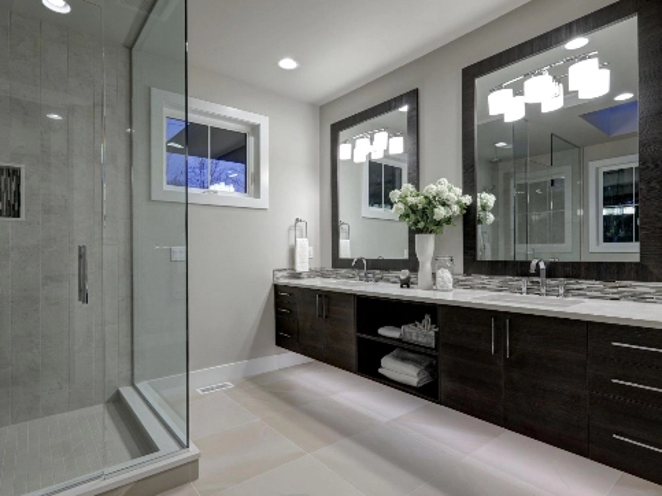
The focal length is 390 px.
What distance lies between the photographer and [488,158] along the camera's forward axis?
8.70 feet

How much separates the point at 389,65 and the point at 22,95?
100 inches

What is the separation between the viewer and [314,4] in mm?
2420

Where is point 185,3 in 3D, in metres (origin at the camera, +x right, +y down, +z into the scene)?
(-0.73, -1.23, 2.01)

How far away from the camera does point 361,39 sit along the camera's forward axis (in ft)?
9.18

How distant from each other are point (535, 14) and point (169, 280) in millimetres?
2697

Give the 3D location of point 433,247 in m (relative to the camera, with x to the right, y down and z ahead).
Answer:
(0.75, 0.00, 2.82)

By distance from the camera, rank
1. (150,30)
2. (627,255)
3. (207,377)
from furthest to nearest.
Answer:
(207,377), (150,30), (627,255)

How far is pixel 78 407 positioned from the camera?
269 centimetres

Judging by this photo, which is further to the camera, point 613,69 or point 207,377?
point 207,377

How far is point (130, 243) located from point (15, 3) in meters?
1.56

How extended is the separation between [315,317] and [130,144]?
73.1 inches

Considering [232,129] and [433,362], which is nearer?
[433,362]

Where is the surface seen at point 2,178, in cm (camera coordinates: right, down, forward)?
(-202, -42, 247)

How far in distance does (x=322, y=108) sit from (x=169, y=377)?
115 inches

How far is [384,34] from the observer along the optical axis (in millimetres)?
2739

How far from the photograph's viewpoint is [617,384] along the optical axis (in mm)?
1489

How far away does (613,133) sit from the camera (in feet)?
6.79

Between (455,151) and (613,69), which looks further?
(455,151)

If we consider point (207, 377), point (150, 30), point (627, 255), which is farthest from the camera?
point (207, 377)

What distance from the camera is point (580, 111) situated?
2230 mm

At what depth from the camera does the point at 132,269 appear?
283 cm

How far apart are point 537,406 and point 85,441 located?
7.83 feet
